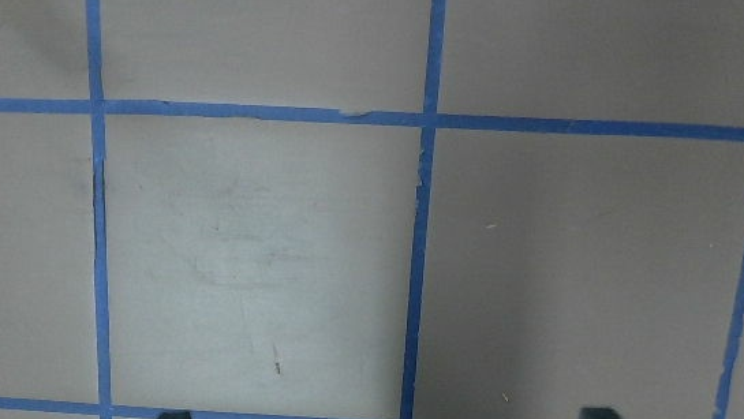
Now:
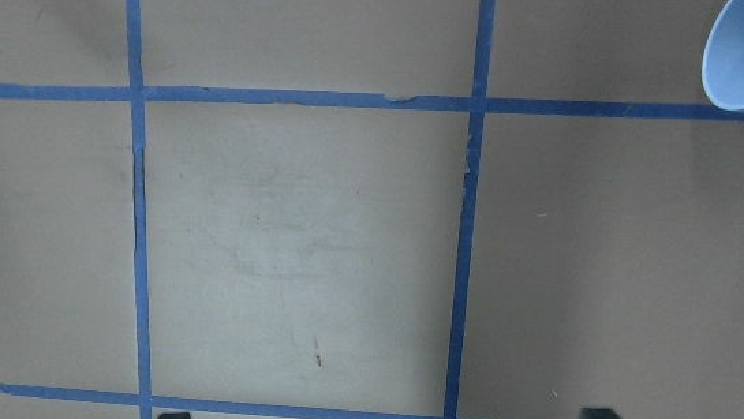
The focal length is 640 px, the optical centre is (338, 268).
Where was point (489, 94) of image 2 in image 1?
[440, 110]
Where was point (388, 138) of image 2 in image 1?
[343, 151]
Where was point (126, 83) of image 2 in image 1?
[86, 97]
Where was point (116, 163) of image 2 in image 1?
[76, 174]
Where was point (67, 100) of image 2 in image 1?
[27, 112]
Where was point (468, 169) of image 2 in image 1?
[421, 182]
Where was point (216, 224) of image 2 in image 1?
[176, 235]
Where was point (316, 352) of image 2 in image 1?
[274, 360]
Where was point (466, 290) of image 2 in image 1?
[420, 298]
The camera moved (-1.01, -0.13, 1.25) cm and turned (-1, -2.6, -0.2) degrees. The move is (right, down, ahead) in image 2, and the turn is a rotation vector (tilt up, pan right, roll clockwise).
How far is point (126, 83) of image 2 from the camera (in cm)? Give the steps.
In image 1: (86, 97)
Lens distortion: small
Without the rotation = (86, 97) rotated by (1, 2.6, 0.2) degrees = (118, 87)
Disparity in x = 118 − 126 = -8 px, too small to triangulate
Estimated depth ≈ 45.1 cm
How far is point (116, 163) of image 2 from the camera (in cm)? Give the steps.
In image 1: (76, 174)
Lens distortion: small
Without the rotation = (76, 174) rotated by (1, 2.6, 0.2) degrees = (109, 163)
Disparity in x = 109 − 116 = -7 px, too small to triangulate
Estimated depth ≈ 46.5 cm
